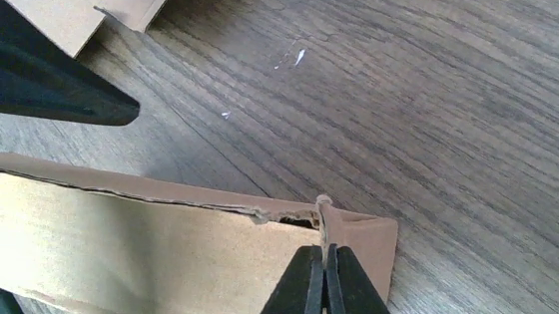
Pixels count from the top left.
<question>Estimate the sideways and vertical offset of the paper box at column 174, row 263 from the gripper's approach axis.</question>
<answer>It's 0.052 m left and 0.029 m down in the gripper's frame.</answer>
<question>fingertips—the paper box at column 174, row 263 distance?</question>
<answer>About 0.067 m from the paper box at column 174, row 263.</answer>
